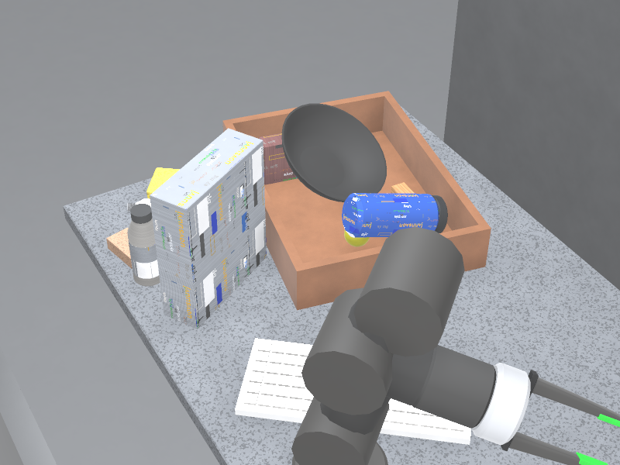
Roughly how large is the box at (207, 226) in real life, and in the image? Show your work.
Physical size: about 24.1 cm
Opposite edges: (205, 147), (210, 314)
Size in pixels = sqrt((210 - 205)^2 + (314 - 147)^2) = 167 px
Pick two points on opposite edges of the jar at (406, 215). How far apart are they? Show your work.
Physical size: about 16.1 cm
Opposite edges: (342, 215), (447, 215)
Size in pixels = 447 - 342 = 105 px
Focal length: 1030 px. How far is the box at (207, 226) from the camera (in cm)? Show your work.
Distance = focal length * physical size / size in pixels = 1030 * 24.1 / 167 = 148.6 cm
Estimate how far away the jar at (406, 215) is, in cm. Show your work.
Distance = focal length * physical size / size in pixels = 1030 * 16.1 / 105 = 157.9 cm
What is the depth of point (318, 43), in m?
3.523
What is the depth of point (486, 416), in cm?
102.4
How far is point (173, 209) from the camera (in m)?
1.328
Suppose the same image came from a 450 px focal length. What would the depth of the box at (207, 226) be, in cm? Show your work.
Distance = focal length * physical size / size in pixels = 450 * 24.1 / 167 = 64.9 cm
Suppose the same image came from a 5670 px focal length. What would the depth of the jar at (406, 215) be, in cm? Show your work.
Distance = focal length * physical size / size in pixels = 5670 * 16.1 / 105 = 869.4 cm
